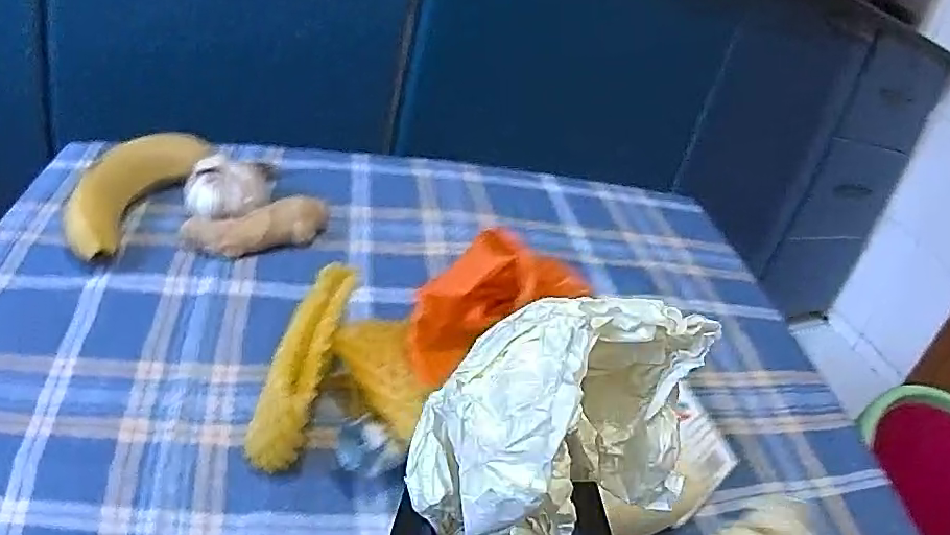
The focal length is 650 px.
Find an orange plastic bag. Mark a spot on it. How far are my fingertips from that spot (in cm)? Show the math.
Where the fingertips would meet: at (506, 499), depth ≈ 13.1 cm
Orange plastic bag: at (496, 275), depth ≈ 27.3 cm
Ahead = object depth − fingertip depth = 27.3 − 13.1 = 14.2 cm
Right of the fingertips ≈ -0.5 cm
Down from the fingertips ≈ -5.9 cm
Straight-line distance = √(ahead² + right² + down²) = √(14.2² + (-0.5)² + (-5.9)²) = 15.4 cm
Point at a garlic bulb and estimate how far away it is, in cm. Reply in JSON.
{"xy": [222, 185], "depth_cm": 35.8}
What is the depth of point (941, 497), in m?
0.469
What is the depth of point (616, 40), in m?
0.739
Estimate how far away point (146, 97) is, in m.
0.532
